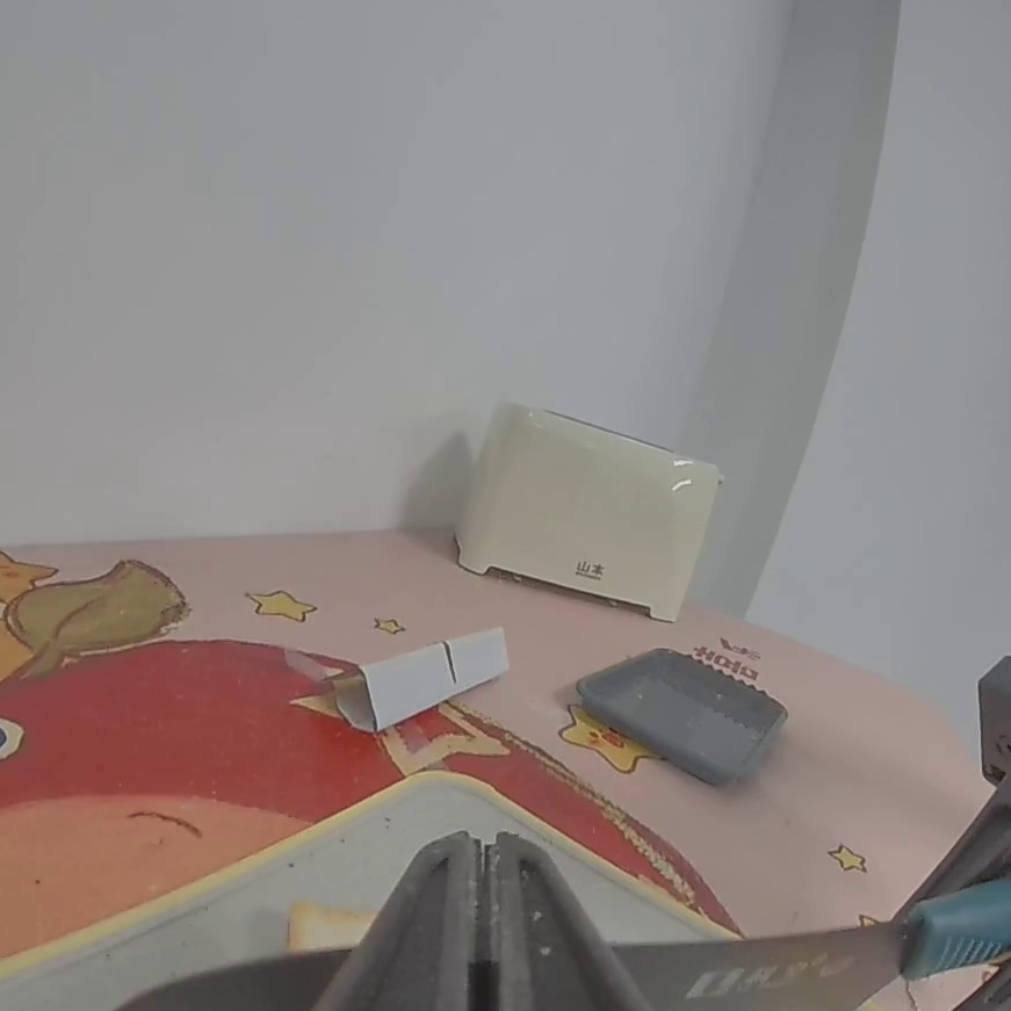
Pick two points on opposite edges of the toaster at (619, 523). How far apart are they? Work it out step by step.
Physical size ≈ 23.5 cm
Opposite edges: (473, 480), (700, 548)
Size in the image = √((700 − 473)² + (548 − 480)²) = 237 px
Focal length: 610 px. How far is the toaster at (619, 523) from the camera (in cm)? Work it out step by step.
Distance from the camera = focal length × physical size ÷ size in the image = 610 × 23.5 ÷ 237 = 60.5 cm
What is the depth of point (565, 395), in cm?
86.0
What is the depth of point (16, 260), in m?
0.259
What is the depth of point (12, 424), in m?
0.288
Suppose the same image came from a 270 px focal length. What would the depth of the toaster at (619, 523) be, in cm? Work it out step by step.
Distance from the camera = focal length × physical size ÷ size in the image = 270 × 23.5 ÷ 237 = 26.8 cm
